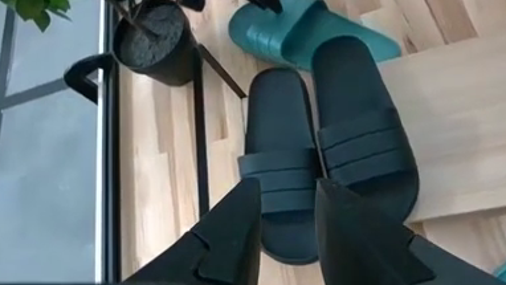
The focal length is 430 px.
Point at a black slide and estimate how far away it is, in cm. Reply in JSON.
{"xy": [281, 162], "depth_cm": 47.2}
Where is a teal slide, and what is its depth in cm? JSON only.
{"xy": [284, 36], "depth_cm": 59.3}
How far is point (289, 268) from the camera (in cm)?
53.3
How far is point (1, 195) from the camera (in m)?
1.952
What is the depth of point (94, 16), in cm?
218.9
